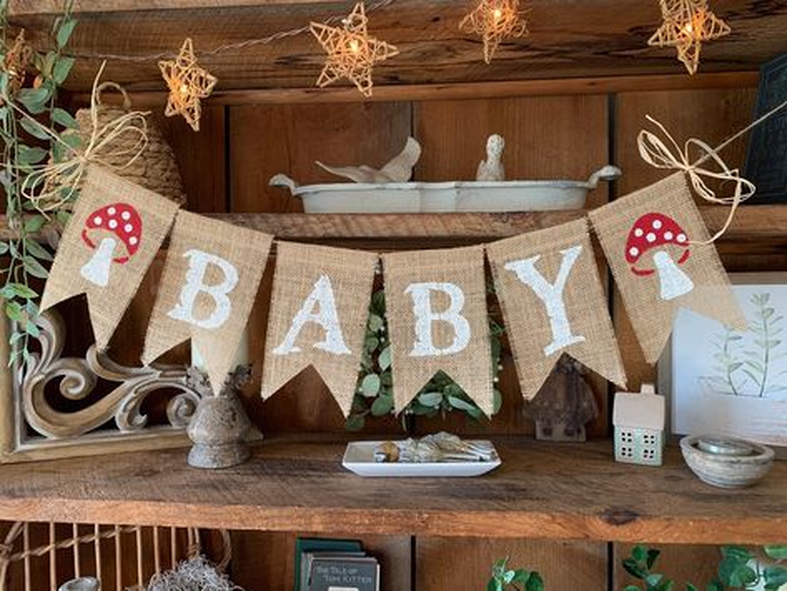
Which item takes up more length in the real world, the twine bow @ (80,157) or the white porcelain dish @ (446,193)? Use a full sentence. Regardless of how they appear in the image, the bigger of the twine bow @ (80,157) and the white porcelain dish @ (446,193) is the white porcelain dish.
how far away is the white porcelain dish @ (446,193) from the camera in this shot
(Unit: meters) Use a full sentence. Relative to the camera, the white porcelain dish @ (446,193) sits at a depth of 1.29 metres.
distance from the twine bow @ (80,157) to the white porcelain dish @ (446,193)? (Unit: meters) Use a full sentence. A straight line from the twine bow @ (80,157) to the white porcelain dish @ (446,193) would be 0.49 metres long.
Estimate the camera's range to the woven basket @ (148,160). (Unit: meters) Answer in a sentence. The distance between the camera and the woven basket @ (148,160) comes out to 1.33 metres.
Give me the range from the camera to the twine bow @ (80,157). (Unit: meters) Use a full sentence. The twine bow @ (80,157) has a depth from the camera of 1.22 metres.
